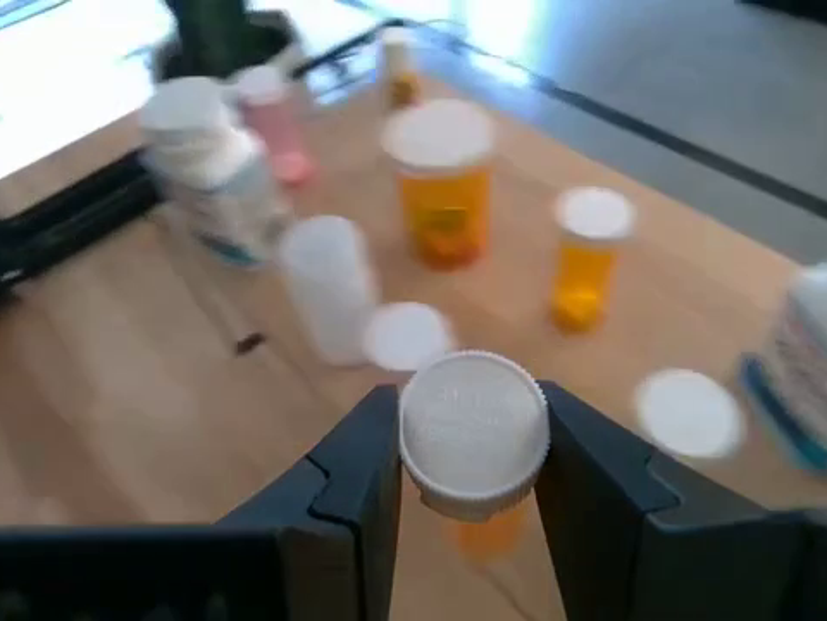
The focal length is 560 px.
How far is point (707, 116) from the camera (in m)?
1.86
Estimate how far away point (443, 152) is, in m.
0.22
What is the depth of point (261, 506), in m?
0.06
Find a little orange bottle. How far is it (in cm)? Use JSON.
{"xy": [472, 439], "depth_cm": 9.2}
